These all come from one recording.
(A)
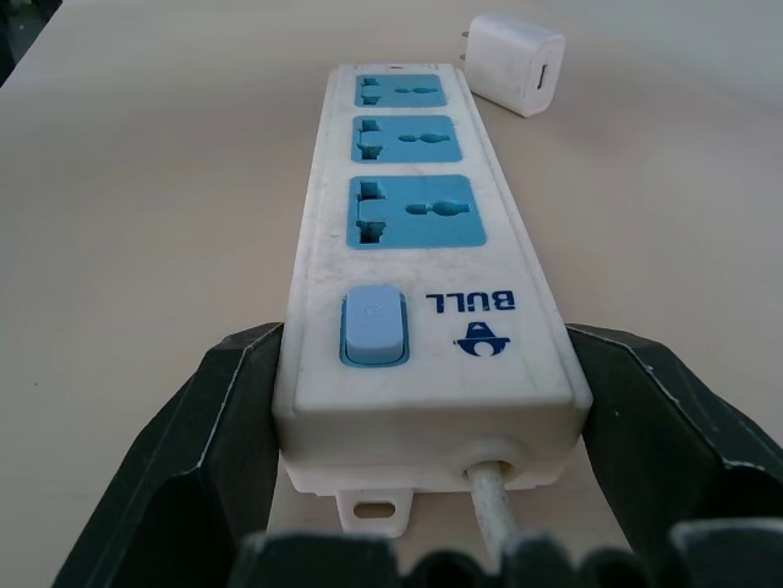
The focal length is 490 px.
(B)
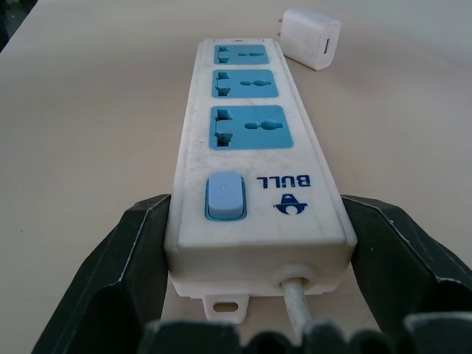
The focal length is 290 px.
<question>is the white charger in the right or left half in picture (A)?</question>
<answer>Right</answer>
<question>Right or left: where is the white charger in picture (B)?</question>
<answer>Right</answer>
